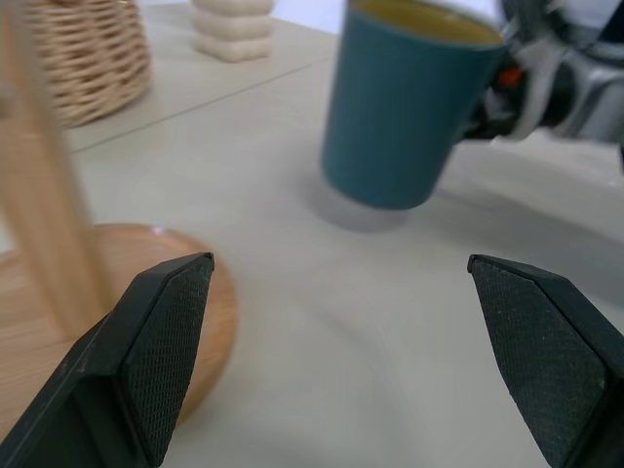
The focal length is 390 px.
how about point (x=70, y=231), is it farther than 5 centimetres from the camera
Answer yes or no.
Yes
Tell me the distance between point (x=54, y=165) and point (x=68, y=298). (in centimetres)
6.2 centimetres
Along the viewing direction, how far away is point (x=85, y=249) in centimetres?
14.0 centimetres
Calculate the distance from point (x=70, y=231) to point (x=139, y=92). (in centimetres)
28.7 centimetres
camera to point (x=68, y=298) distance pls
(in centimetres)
15.1 centimetres
